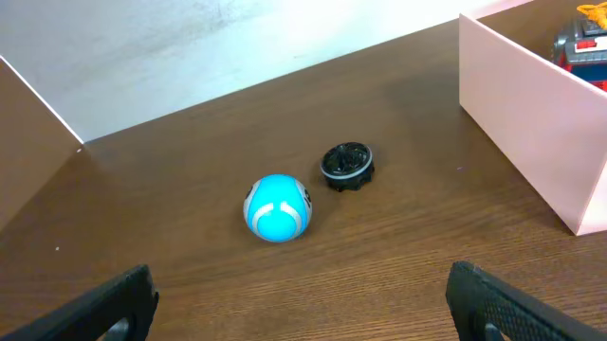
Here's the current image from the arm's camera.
Seen from the wrist camera, the blue ball at (277, 208) is offset from the fingertips by 21 mm left.
Measured from the camera, the blue ball at (277, 208) is 250 mm away.
